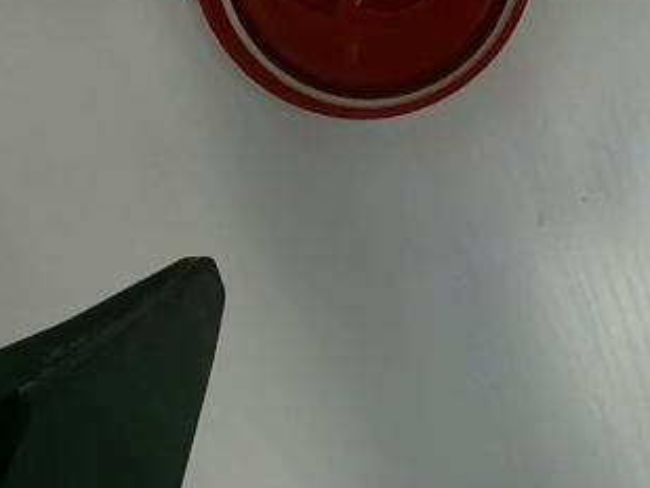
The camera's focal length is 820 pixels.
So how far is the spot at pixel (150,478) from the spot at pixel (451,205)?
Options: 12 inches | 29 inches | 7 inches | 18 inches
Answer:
7 inches
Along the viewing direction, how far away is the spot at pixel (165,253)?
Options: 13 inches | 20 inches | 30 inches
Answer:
13 inches
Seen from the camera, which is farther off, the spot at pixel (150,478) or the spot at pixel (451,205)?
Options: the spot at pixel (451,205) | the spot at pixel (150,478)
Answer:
the spot at pixel (451,205)
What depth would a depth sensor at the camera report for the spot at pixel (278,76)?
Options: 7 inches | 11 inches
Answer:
11 inches
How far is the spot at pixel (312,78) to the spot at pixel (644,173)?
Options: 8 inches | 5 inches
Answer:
5 inches
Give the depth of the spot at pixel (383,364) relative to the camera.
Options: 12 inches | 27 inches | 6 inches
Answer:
12 inches
